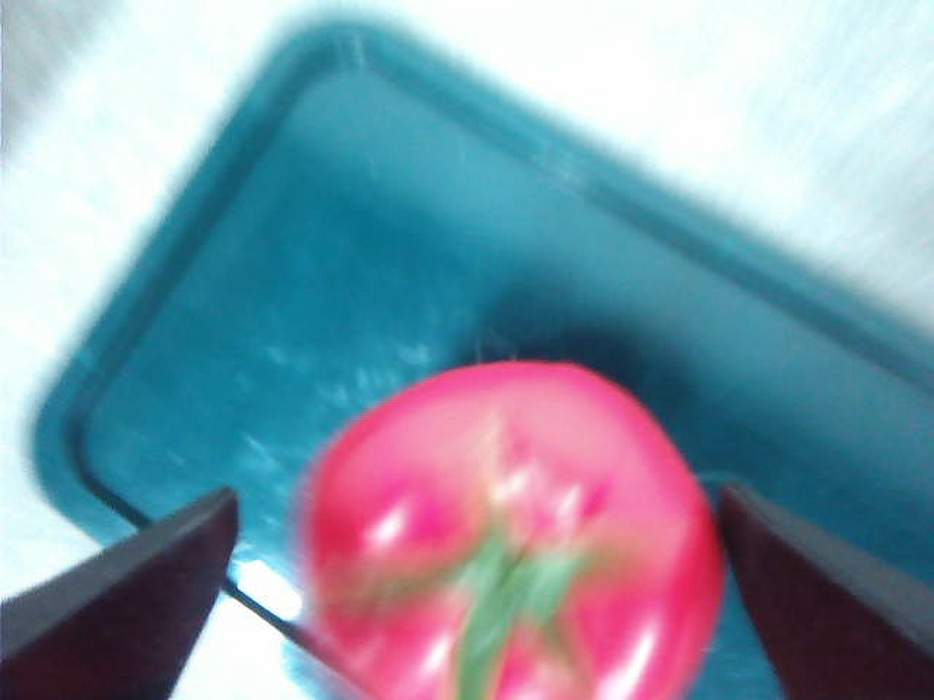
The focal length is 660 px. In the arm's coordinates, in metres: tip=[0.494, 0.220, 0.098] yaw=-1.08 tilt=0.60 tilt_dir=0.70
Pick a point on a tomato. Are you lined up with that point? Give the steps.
Tomato: pixel (511, 540)
Going straight down, the gripper lands at: (483, 505)
Error right in the picture ≈ 0.007 m
Error up in the picture ≈ -0.004 m
Picture right, in the arm's axes = (cos(yaw), sin(yaw)) = (cos(-1.08), sin(-1.08)) = (0.471, -0.882)
Picture up, in the arm's axes = (-sin(yaw), cos(yaw)) = (0.882, 0.471)
Move = error right · picture right + error up · picture up = 0.007 · (0.471, -0.882) + (-0.004) · (0.882, 0.471) = (0.000, -0.008) m
New position = tip + move = (0.494, 0.220) + (0.000, -0.008) = (0.494, 0.212) m
Distance to move = √(0.000² + (-0.008)²) = 0.008 m
Lined up (within 0.02 m)? 0.008 < 0.02, so yes
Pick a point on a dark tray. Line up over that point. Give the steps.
Dark tray: pixel (384, 226)
Going straight down, the gripper lands at: (483, 505)
Error right in the picture ≈ -0.033 m
Error up in the picture ≈ 0.074 m
Picture right, in the arm's axes = (cos(yaw), sin(yaw)) = (cos(-1.08), sin(-1.08)) = (0.471, -0.882)
Picture up, in the arm's axes = (-sin(yaw), cos(yaw)) = (0.882, 0.471)
Move = error right · picture right + error up · picture up = -0.033 · (0.471, -0.882) + 0.074 · (0.882, 0.471) = (0.050, 0.064) m
New position = tip + move = (0.494, 0.220) + (0.050, 0.064) = (0.544, 0.284) m
Distance to move = √(0.050² + 0.064²) = 0.081 m
Lined up to begin with (within 0.02 m)? 0.081 ≥ 0.02, so no
